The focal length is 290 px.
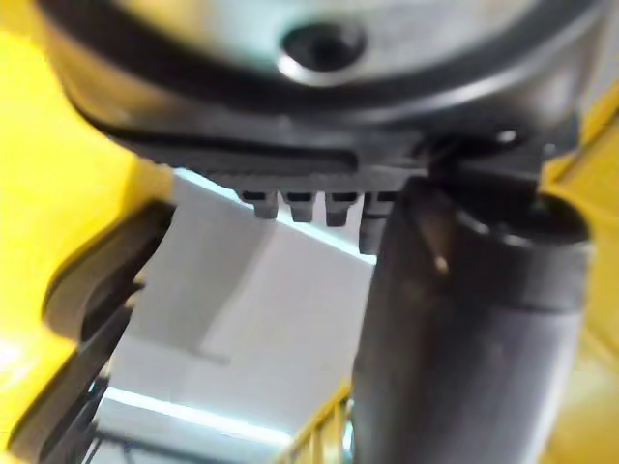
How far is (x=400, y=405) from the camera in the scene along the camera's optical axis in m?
0.061

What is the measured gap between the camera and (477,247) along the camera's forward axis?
0.048 meters

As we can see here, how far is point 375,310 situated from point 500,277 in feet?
0.097

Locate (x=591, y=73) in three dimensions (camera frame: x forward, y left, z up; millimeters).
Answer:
(48, -46, 30)

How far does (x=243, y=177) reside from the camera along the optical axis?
2.64 inches

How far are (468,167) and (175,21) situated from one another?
53 millimetres

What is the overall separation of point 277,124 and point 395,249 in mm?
34

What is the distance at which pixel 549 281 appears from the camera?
1.79 inches

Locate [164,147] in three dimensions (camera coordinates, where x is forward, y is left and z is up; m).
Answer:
(0.055, 0.030, 0.019)

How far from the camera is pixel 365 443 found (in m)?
0.072

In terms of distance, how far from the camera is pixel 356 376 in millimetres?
78

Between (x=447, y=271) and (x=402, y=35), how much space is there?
38mm

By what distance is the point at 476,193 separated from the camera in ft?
0.170

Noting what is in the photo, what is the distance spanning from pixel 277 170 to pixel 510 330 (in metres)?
0.052

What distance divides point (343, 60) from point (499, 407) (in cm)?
6.5

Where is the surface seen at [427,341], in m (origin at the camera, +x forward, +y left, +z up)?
(0.056, -0.020, -0.018)

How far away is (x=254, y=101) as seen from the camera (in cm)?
4.9

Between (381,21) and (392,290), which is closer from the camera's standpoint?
(381,21)

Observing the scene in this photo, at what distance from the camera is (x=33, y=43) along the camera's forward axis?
0.155 m

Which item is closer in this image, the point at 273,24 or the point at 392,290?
the point at 273,24
